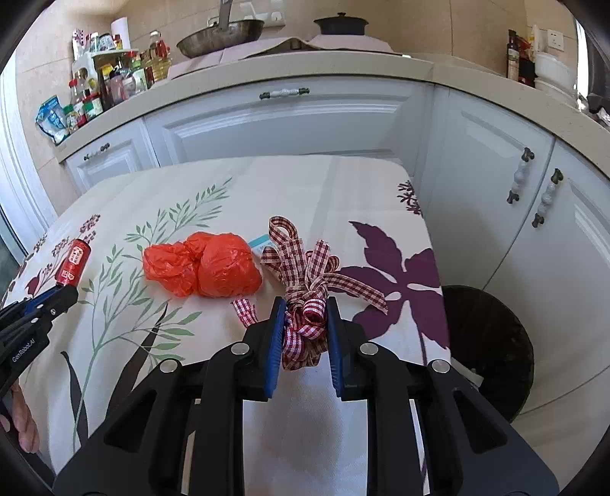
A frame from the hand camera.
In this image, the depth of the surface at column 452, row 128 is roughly 47 cm.
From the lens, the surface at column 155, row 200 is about 30 cm away.
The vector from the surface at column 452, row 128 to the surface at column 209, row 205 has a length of 60 cm.
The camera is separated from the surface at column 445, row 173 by 56 cm.
